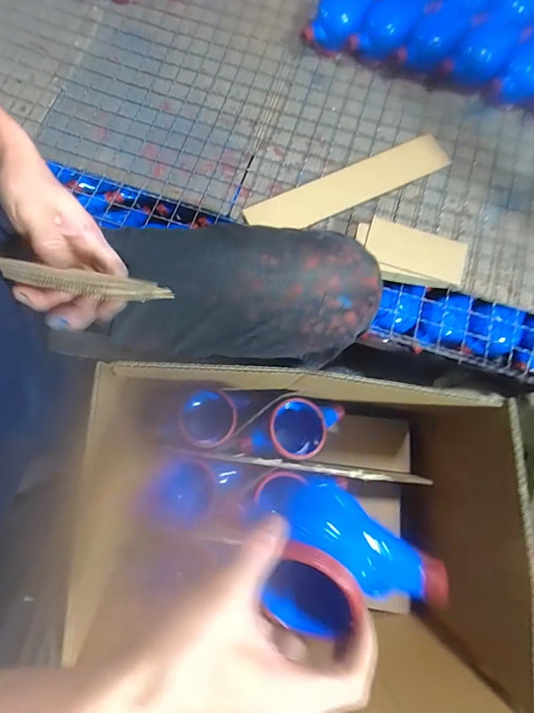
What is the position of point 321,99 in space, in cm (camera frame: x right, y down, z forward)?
(10.0, -48.0, 69.8)

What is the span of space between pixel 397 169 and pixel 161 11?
0.563 meters

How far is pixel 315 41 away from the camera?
2.258 ft

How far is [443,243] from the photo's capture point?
0.587 metres

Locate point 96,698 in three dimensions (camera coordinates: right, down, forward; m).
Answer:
(-0.094, 0.184, 0.230)

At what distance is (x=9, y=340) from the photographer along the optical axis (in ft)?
0.863

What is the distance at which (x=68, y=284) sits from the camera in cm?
23.6

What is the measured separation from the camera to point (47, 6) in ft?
2.243

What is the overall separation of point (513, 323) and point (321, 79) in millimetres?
548

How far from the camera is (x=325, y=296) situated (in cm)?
33.1

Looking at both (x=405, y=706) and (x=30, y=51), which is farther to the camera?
(x=30, y=51)

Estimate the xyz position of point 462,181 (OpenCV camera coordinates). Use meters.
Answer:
(0.331, -0.300, 0.670)

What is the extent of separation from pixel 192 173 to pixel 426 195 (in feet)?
1.322

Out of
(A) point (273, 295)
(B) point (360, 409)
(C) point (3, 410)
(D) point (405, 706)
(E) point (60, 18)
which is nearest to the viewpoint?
(C) point (3, 410)

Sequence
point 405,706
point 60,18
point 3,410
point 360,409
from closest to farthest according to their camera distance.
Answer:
1. point 3,410
2. point 405,706
3. point 360,409
4. point 60,18

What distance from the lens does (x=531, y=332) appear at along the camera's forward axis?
62.1cm

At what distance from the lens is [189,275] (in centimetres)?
36.3

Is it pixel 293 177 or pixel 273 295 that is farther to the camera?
pixel 293 177

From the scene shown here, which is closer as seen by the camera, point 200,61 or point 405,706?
point 405,706

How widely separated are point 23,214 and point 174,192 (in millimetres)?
408

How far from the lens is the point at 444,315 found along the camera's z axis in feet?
2.046

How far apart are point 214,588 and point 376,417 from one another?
40.7cm

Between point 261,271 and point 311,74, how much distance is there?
595 millimetres
